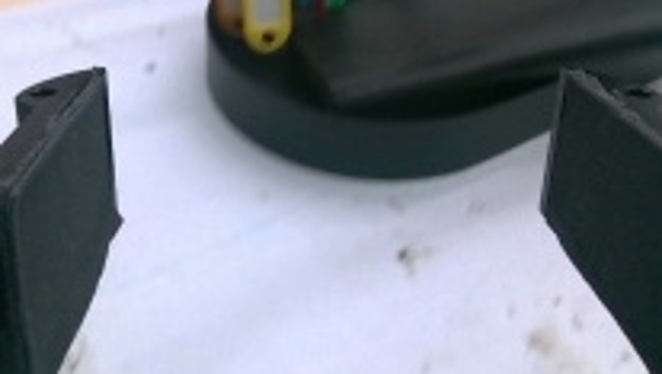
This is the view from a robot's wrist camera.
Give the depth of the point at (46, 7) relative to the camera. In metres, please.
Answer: 0.36
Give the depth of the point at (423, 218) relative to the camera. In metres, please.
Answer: 0.27
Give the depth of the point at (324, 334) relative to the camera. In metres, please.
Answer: 0.23
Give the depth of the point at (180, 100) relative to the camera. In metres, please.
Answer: 0.31
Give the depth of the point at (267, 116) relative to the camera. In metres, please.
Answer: 0.27
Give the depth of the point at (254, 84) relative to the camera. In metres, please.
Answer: 0.27
